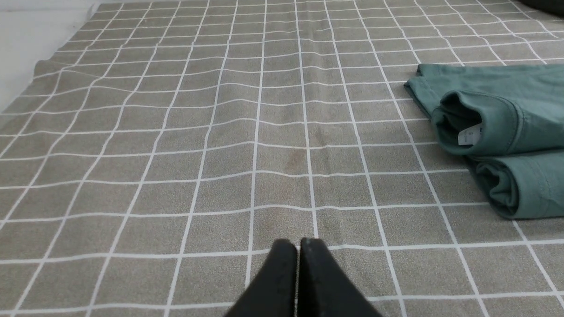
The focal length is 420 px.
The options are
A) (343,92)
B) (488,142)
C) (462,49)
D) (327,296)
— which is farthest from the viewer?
(462,49)

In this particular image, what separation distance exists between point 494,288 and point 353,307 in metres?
0.220

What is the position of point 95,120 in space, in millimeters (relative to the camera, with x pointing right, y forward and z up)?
(-190, 433, 39)

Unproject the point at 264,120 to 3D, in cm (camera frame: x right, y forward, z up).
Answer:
(-1.8, 41.7, 3.8)

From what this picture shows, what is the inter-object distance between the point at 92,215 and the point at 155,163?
2.79 inches

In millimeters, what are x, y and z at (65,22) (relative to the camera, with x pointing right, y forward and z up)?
(-335, 664, 211)

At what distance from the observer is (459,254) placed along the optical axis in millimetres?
278

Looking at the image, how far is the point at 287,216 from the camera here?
0.311m

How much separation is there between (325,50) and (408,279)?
1.150ft

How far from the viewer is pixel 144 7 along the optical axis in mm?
697

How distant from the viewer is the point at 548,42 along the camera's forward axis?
20.59 inches

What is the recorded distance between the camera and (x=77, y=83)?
49.7cm

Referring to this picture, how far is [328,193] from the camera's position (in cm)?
33.0

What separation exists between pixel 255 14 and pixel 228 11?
4.5cm

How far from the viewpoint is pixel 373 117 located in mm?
413

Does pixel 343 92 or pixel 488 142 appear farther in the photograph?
pixel 343 92

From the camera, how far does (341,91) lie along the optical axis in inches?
18.05

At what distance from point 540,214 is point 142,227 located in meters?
0.279

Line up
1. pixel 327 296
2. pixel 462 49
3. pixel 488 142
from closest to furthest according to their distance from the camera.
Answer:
pixel 327 296 → pixel 488 142 → pixel 462 49

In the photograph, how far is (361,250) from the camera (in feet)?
0.934

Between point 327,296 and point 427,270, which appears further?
point 427,270

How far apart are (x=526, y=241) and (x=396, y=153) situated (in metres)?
0.122
